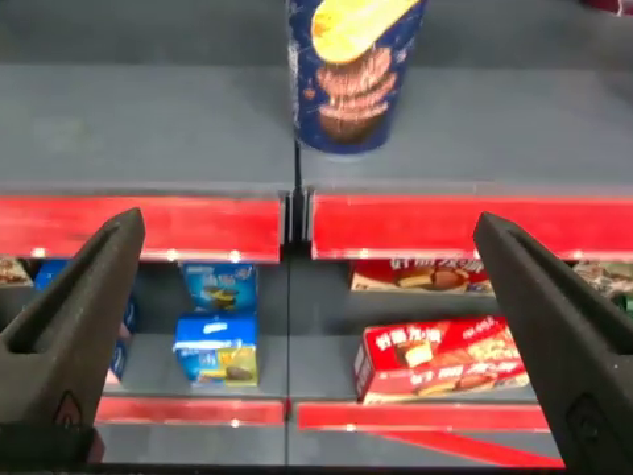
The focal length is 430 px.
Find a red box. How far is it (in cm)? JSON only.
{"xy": [431, 358], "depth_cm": 51.2}
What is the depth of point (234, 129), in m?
0.306
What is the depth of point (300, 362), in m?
0.613
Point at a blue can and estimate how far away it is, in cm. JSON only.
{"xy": [352, 34], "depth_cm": 21.8}
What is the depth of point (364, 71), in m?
0.235
